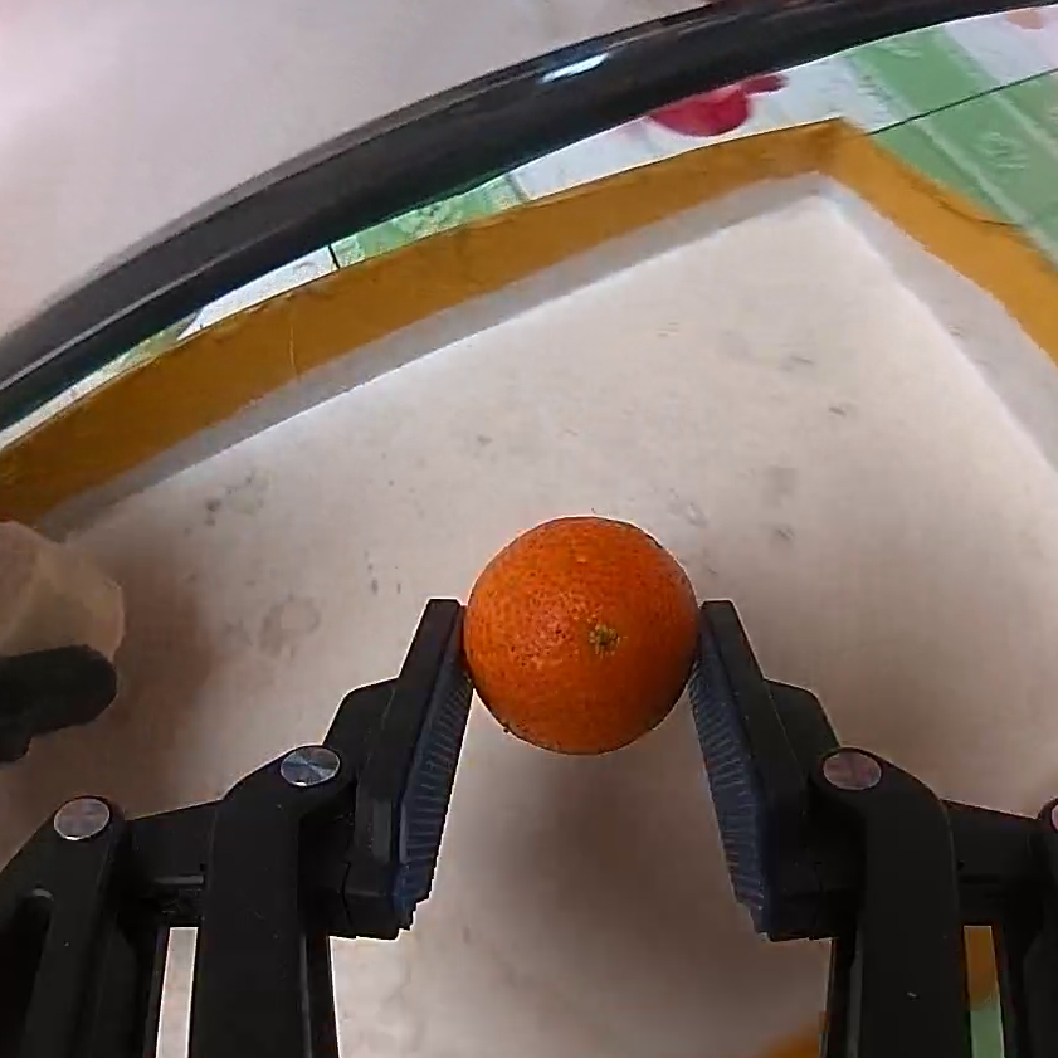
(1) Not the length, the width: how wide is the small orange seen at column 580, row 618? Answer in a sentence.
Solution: It measures about 3.2 cm.
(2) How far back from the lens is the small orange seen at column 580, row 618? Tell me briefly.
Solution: Estimated at 9.8 cm.
